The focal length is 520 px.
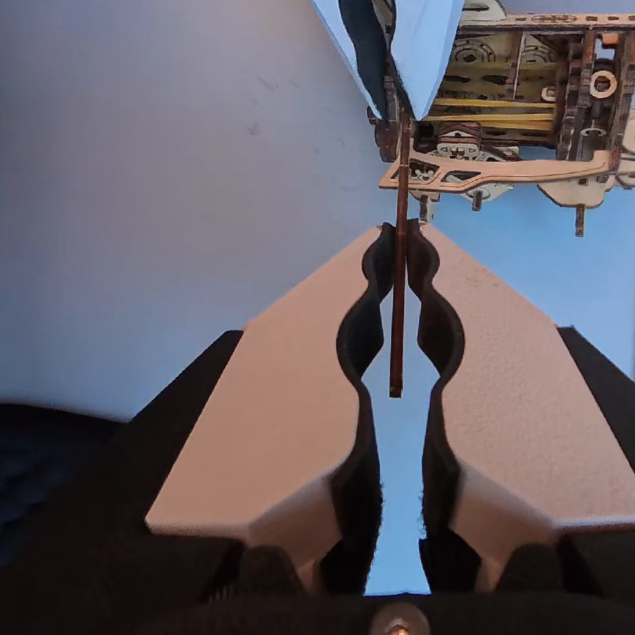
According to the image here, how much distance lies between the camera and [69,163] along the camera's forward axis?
0.263 m

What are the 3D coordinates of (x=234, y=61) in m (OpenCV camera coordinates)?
(-0.036, -0.118, 0.239)

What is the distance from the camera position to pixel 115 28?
24.7 centimetres

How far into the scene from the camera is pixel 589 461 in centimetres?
6.8

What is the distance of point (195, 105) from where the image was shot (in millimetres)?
246

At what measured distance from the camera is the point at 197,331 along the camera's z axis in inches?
10.46

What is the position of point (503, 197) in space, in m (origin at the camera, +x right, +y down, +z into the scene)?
(0.086, -0.055, 0.223)

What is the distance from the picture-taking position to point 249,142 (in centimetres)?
24.4

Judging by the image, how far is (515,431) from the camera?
7.3 cm

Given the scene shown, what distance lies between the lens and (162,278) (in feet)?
0.868

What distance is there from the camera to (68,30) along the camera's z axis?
252 mm

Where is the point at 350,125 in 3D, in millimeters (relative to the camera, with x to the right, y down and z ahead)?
(17, -89, 233)
